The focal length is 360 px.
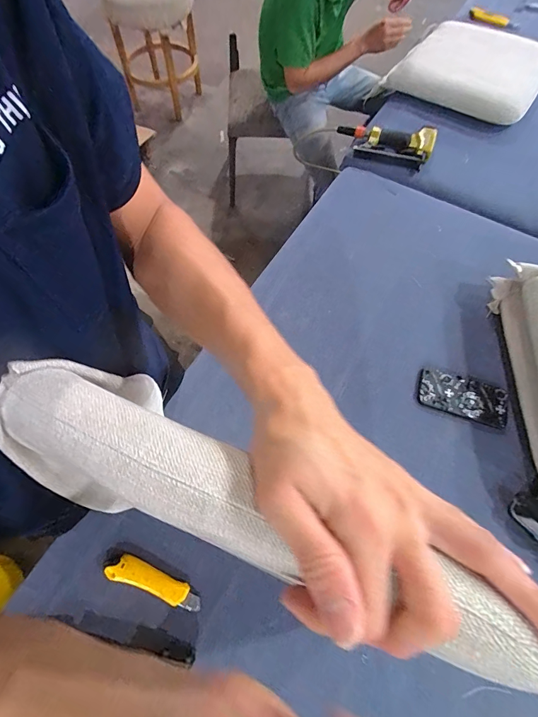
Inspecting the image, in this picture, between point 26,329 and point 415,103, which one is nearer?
point 26,329

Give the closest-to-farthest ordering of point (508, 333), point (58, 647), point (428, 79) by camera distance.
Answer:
point (58, 647), point (508, 333), point (428, 79)

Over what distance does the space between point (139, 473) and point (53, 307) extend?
13.4 cm

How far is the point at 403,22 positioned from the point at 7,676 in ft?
5.034

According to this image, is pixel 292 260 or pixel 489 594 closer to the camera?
pixel 489 594

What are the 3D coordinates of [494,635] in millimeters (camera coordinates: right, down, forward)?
(104, 128, 175)

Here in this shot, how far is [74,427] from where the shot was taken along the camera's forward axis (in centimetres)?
22.9

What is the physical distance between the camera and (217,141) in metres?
2.229

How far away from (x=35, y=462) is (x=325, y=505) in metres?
0.255

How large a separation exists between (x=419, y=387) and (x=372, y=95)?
101.3cm

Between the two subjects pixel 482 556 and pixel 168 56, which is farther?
pixel 168 56

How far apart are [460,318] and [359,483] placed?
70.8 centimetres

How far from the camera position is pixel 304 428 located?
0.677ft

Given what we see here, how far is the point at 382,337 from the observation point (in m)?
0.770

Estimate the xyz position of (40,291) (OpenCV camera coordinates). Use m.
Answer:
(-0.151, -0.044, 0.235)

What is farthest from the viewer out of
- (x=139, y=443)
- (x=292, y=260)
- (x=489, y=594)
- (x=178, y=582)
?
(x=292, y=260)

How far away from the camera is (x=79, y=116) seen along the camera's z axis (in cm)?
22.5

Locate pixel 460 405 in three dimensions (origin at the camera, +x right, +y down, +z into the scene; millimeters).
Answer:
(358, 87, 692)

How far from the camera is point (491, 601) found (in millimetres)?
181

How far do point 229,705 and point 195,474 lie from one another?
12.3cm

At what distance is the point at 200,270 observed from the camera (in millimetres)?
305

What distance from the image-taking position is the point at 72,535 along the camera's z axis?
60.1cm

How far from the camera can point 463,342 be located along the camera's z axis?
748 millimetres
